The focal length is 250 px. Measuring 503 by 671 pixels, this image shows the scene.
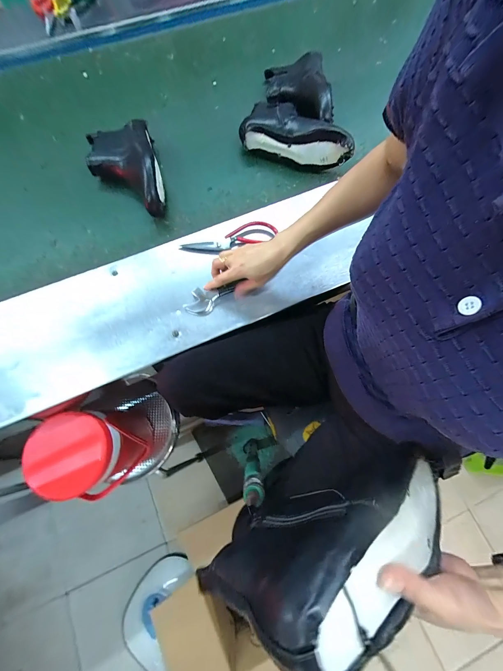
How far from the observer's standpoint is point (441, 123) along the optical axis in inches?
6.28

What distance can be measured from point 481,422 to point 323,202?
348 millimetres

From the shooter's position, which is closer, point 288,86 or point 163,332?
point 163,332

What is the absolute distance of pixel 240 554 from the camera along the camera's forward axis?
0.258 metres

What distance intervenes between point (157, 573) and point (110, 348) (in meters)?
1.057

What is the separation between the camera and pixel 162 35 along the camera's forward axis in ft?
2.443

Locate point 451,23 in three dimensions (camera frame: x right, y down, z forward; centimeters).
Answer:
(11.9, -18.6, 15.2)

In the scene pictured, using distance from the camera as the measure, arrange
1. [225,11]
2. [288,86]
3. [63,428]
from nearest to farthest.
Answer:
[63,428]
[288,86]
[225,11]

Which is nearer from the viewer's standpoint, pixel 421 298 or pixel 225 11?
pixel 421 298

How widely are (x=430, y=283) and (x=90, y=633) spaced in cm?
152.9

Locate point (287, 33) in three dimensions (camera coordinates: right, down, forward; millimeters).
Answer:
(107, -896, 752)

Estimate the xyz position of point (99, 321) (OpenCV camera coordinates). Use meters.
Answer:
(-0.290, -0.027, 0.483)

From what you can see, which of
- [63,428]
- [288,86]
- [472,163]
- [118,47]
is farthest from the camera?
[118,47]

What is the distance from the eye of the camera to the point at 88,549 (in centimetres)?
100.7

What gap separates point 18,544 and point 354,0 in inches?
88.91

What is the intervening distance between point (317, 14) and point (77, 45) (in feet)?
2.306

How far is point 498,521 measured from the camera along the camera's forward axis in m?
0.515

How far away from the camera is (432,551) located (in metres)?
0.246

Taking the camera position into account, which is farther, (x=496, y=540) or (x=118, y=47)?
(x=118, y=47)

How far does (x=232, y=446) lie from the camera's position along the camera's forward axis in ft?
3.746

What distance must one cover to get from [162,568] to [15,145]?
1458 millimetres

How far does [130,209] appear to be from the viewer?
574 millimetres

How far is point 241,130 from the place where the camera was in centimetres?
60.0
